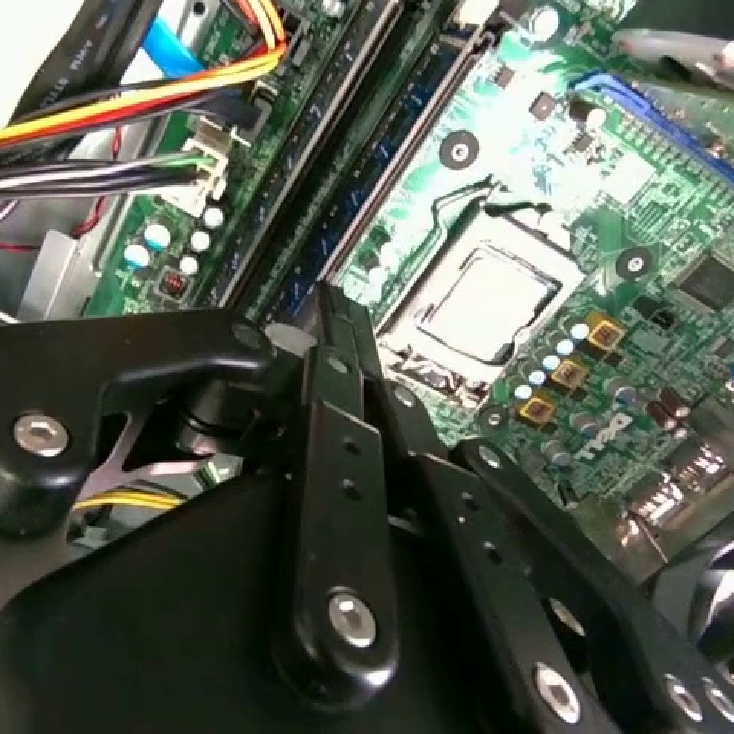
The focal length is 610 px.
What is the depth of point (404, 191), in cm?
18.8
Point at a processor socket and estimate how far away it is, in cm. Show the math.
Pixel: (497, 279)
Opposite edges: (430, 361), (538, 232)
Apparent size = √((538 − 430)² + (361 − 232)²) = 168 px
Actual size ≈ 5.5 cm
Depth = focal length × actual size / apparent size = 610 × 5.5 / 168 = 20.0 cm
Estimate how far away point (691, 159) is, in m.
0.184
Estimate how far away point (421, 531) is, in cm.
9.4
